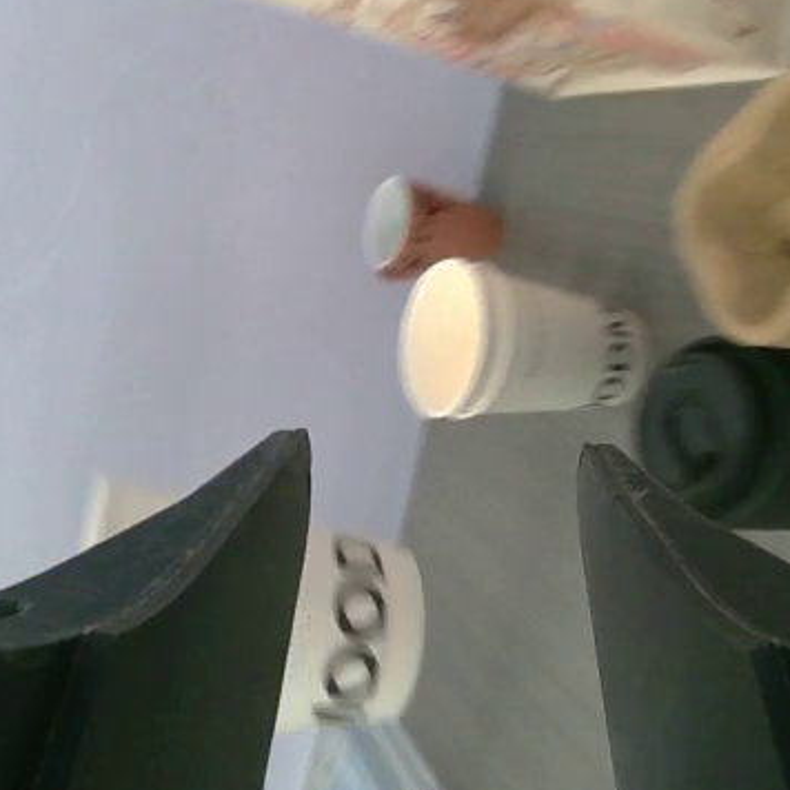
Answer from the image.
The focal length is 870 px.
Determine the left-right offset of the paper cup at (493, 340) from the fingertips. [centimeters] 2 cm right
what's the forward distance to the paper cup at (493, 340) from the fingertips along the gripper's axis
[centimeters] 22 cm
